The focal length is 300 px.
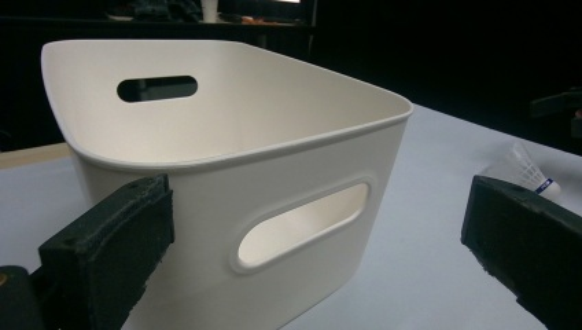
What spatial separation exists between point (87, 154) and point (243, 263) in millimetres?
80

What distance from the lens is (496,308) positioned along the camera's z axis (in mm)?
235

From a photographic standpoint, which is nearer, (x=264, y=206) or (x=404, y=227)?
(x=264, y=206)

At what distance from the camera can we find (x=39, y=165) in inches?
13.64

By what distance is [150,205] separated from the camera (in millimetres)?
70

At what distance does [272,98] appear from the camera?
0.309m

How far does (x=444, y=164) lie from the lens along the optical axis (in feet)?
1.459

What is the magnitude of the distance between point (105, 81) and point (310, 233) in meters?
0.250

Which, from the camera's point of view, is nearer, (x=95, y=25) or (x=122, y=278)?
(x=122, y=278)

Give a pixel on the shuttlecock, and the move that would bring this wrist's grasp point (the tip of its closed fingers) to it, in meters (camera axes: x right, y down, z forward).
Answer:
(529, 171), offset (0.311, 0.000, 0.284)

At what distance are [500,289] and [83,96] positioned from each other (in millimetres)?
410

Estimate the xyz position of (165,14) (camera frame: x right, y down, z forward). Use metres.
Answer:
(-0.448, -0.536, 1.053)

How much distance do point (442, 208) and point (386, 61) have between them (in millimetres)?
852

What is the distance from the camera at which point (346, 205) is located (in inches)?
9.93

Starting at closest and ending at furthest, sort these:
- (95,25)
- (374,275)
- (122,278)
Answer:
(122,278) < (374,275) < (95,25)

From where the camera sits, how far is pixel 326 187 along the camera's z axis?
15.0 centimetres

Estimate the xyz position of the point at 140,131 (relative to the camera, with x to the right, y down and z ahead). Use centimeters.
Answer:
(-16.5, -3.7, 32.5)

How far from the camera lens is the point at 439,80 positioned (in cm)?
92.5

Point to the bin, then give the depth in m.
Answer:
[227, 138], 0.382 m
